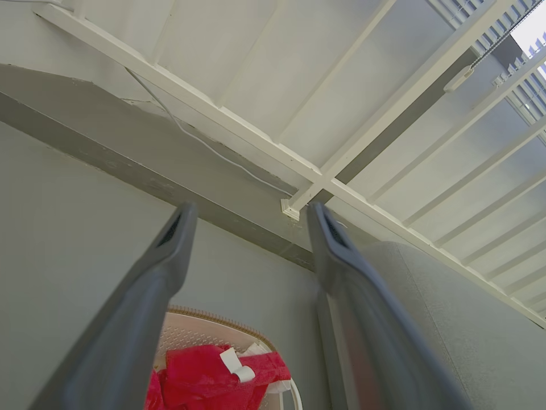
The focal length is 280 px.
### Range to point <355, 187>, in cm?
121.9 cm.

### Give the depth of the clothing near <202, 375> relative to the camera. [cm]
Somewhere near 41.3 cm.

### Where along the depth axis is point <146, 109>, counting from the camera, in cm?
Around 84.7 cm.

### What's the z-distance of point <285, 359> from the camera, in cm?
The depth is 67.3 cm.

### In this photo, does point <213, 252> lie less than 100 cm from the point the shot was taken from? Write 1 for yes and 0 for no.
1

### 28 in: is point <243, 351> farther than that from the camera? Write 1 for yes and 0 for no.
0

